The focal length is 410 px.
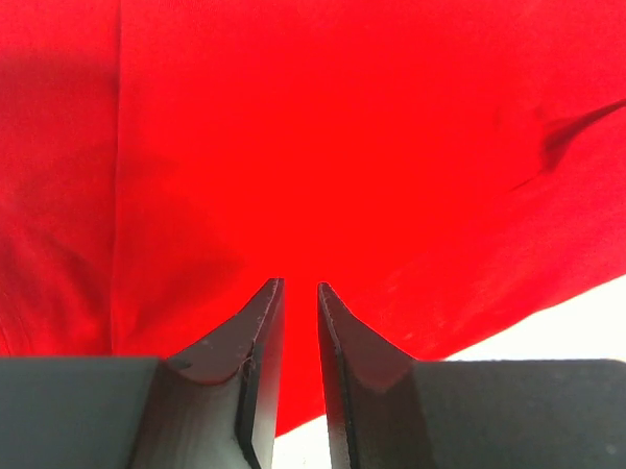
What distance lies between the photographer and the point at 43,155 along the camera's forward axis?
12.7cm

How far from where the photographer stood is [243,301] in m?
0.169

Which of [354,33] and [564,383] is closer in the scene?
[564,383]

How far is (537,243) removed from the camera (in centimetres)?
21.4

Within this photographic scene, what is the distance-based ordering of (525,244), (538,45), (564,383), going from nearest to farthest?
(564,383), (538,45), (525,244)

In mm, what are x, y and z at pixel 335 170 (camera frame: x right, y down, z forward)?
(9, -26, 167)

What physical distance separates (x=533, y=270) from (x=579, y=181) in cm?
5.0

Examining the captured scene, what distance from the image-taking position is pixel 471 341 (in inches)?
8.93

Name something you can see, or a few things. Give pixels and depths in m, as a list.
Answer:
- cloth [320, 143]: 0.161 m

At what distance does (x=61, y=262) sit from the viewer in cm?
14.1

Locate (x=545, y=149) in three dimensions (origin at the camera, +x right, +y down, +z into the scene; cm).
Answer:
(11.2, -4.1, 19.9)

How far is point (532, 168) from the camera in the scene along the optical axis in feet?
0.658

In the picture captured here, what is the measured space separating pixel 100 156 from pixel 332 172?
8.5 centimetres

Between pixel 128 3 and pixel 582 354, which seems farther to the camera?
pixel 582 354

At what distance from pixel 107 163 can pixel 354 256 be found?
0.344 feet

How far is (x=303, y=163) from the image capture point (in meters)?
0.161

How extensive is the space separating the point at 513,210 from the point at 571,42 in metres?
0.077

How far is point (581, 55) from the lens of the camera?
0.610 feet
